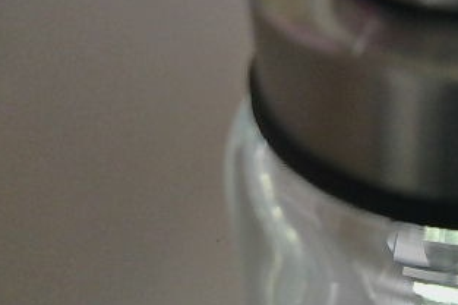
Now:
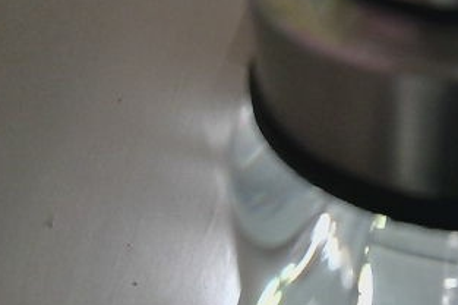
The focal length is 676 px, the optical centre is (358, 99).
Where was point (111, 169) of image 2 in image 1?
out of view
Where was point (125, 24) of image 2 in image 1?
[220, 161]
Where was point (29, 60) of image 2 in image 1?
[119, 187]
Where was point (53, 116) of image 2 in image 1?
[144, 247]
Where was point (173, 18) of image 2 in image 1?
hidden
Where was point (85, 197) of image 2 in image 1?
out of view
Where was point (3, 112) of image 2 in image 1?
[90, 236]
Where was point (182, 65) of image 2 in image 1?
hidden
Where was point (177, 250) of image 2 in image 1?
out of view
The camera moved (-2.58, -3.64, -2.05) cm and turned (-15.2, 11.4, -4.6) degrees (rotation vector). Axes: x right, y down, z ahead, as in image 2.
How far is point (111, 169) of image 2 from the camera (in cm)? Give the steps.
Same point in image 1: out of view, so can't triangulate
Depth by eye ~ 46.6 cm
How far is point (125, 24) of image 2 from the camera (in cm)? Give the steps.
Same point in image 1: (220, 161)
Lens distortion: small
Corrected for the turn = (220, 161) rotated by (15.2, -11.4, 4.6) degrees = (71, -40)
Shift in y = -40 - 24 = -64 px
Pixels from centre = -40 - 99 = -139 px
Depth = (focal length * move down - pixels from centre * move ahead) / shift = (676 * (-3.64) - (-139) * (-2.05)) / (-64) = (-2460.64 - 284.95) / (-64) = -2745.59 / (-64) = 42.9 cm
